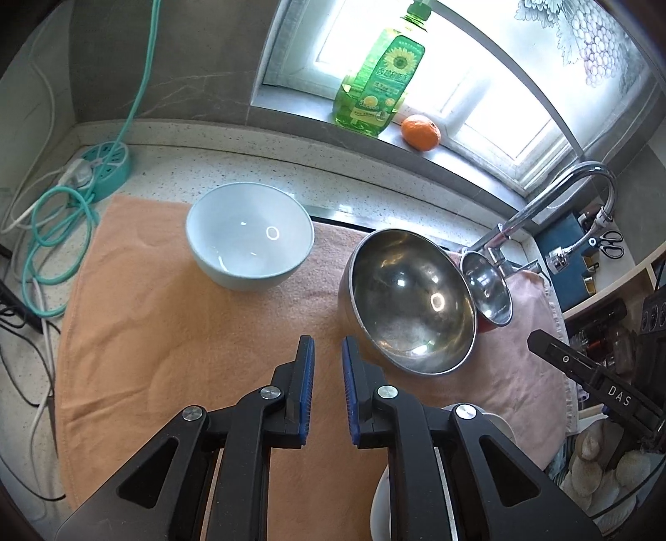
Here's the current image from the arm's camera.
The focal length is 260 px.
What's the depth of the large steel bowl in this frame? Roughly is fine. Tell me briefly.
Looks like 260 mm.

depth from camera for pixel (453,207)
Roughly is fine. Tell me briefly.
The depth is 500 mm.

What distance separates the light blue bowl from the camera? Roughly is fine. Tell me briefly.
It's 234 mm away.

